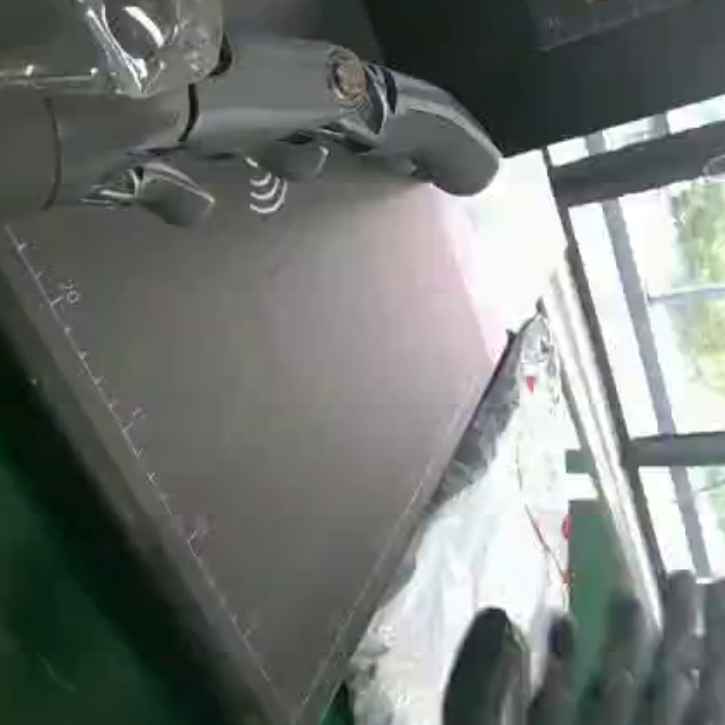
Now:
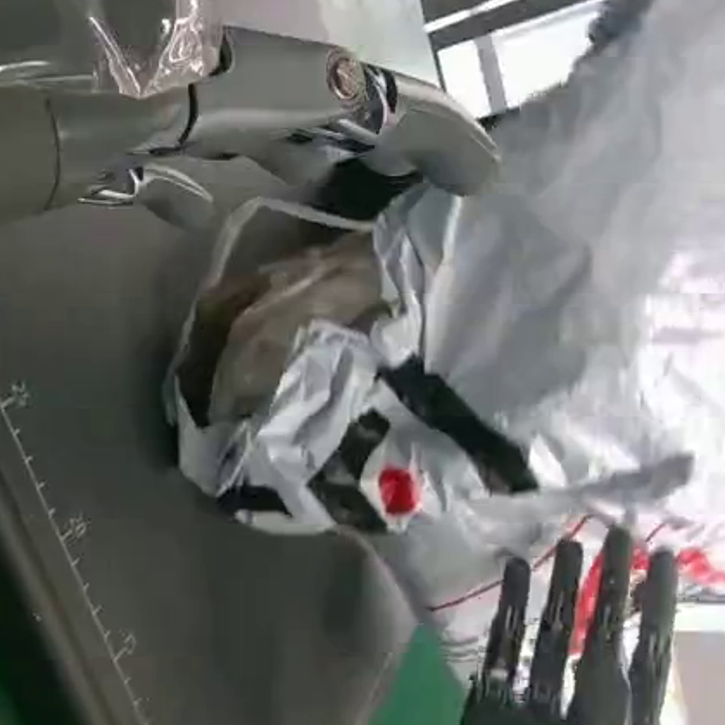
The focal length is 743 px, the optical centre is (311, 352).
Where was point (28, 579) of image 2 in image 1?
[20, 344]
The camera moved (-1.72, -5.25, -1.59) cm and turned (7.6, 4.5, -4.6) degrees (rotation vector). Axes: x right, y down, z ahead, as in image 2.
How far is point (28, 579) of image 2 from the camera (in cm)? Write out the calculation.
In image 1: (20, 344)
Lens distortion: small
Corrected for the turn = (20, 344) rotated by (-7.6, -4.5, 4.6) degrees = (-54, 418)
Shift in y = 418 - 579 = -161 px
Pixels from centre = 418 - 352 = 66 px
Depth = (focal length * move down - pixels from centre * move ahead) / shift = (743 * (-5.25) - 66 * (-1.59)) / (-161) = (-3900.75 - (-104.94)) / (-161) = -3795.81 / (-161) = 23.6 cm
